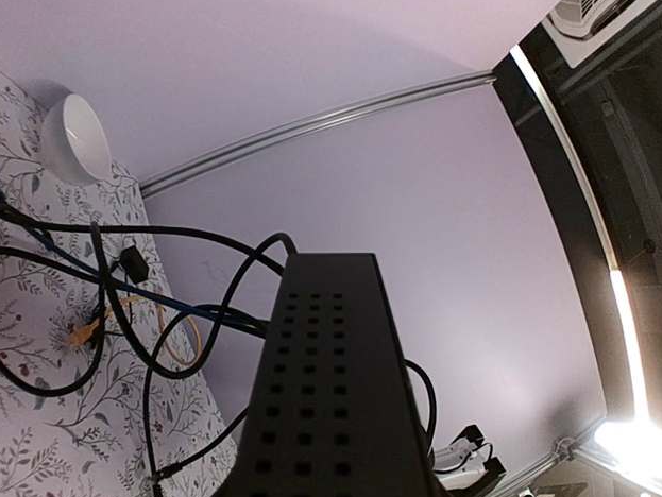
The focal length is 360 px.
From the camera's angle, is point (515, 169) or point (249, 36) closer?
point (249, 36)

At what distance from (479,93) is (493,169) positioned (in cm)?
22.1

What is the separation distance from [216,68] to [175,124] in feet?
0.504

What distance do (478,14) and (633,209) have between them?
2.137 m

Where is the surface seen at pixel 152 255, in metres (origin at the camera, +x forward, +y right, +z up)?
(0.647, -0.347, -0.014)

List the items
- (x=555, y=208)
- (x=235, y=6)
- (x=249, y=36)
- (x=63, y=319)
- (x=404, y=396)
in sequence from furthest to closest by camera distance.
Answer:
(x=555, y=208), (x=249, y=36), (x=235, y=6), (x=63, y=319), (x=404, y=396)

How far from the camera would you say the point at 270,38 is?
0.461 meters

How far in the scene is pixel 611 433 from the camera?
66.5 centimetres

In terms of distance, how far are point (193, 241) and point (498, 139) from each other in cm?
80.6

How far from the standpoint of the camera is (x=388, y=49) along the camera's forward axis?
60.5 cm

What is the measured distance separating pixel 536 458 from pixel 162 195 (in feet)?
3.853

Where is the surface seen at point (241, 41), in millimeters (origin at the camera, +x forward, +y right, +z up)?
(443, -126, 291)

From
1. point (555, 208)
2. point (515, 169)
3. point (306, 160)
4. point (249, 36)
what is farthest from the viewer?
point (555, 208)

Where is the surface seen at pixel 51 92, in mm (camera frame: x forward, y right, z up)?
(343, -364, 201)

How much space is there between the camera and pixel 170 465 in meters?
0.372

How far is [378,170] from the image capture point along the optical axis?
819 mm

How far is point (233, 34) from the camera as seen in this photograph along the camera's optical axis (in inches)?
16.48

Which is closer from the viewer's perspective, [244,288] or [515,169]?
[244,288]

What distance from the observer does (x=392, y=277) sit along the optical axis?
31.28 inches

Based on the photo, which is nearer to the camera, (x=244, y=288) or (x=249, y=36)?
(x=249, y=36)

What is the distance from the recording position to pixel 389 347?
7.2 centimetres

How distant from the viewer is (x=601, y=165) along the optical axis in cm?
194.5

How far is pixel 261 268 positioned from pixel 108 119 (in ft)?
1.408
